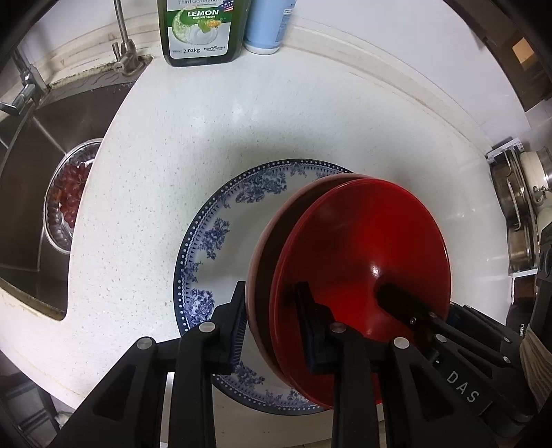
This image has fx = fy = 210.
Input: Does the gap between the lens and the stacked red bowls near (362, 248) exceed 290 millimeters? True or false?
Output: False
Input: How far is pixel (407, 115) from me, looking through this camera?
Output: 28.0 centimeters
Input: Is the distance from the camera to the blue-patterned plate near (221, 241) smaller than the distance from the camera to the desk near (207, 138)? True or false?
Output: True
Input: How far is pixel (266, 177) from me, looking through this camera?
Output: 16.1 centimeters
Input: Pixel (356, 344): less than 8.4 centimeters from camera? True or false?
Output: True
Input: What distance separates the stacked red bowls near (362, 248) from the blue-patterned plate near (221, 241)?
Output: 10.0 centimeters
